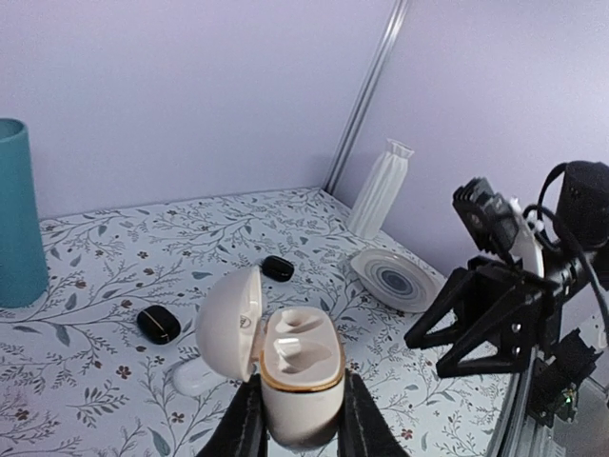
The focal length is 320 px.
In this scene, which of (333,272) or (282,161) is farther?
(282,161)

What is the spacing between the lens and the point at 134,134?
0.494 m

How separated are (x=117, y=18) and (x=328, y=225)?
2.021 feet

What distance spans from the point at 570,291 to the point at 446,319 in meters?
0.410

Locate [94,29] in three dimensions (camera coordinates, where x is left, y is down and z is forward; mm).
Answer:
(299, -281, 345)

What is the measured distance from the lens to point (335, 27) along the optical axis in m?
0.666

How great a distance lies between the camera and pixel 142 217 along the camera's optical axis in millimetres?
545

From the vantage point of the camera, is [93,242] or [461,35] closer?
[93,242]

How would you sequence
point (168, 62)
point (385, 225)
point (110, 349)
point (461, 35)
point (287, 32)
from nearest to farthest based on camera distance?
1. point (110, 349)
2. point (168, 62)
3. point (287, 32)
4. point (461, 35)
5. point (385, 225)

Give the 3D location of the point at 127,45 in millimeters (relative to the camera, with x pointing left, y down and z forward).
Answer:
(266, -273, 397)

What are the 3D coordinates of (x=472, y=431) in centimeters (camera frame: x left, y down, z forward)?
(-24.9, 30.2, 35.9)

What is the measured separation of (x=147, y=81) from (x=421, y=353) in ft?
2.089

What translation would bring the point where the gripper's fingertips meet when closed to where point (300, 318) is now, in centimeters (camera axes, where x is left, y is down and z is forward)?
(0.1, -2.3, 0.3)

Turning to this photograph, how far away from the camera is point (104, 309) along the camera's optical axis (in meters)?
0.352

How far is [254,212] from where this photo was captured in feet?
2.309

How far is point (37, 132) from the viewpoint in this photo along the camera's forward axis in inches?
14.27

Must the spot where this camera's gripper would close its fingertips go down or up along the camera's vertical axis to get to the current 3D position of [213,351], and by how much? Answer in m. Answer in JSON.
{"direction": "up", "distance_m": 0.020}

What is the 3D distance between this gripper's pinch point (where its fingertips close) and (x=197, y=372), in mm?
267

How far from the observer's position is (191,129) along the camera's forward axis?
57.5 cm

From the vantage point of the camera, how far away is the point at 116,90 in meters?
0.427

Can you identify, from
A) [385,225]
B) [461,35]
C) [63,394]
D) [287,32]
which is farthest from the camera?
[385,225]

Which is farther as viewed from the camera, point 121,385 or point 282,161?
point 282,161

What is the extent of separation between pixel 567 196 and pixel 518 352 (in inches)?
5.16

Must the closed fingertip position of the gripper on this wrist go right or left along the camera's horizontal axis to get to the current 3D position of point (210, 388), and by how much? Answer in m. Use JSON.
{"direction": "left", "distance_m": 0.102}

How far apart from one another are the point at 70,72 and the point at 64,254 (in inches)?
10.64

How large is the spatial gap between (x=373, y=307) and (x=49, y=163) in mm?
602

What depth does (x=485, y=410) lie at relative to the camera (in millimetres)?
401
